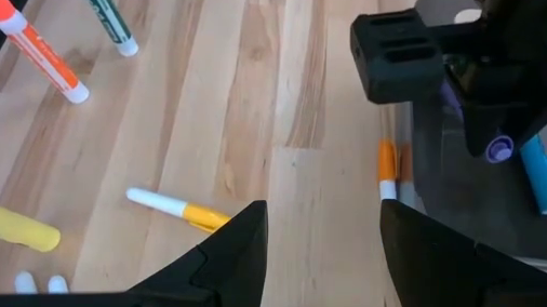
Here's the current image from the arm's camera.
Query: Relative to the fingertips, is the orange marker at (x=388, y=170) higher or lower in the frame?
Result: higher
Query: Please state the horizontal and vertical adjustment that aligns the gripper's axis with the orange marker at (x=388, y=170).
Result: right 6 centimeters, down 5 centimeters
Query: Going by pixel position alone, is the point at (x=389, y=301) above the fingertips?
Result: no
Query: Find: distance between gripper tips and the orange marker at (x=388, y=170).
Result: 18 centimeters
